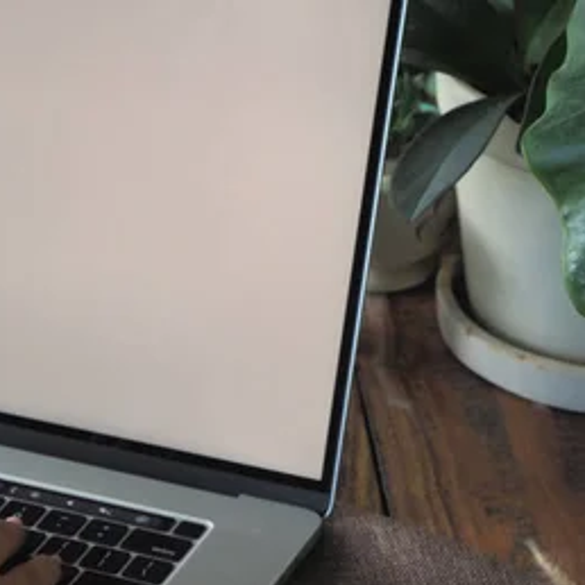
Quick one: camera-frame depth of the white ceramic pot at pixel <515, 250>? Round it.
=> About 47 in.
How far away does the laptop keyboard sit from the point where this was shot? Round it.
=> Roughly 42 in from the viewpoint.
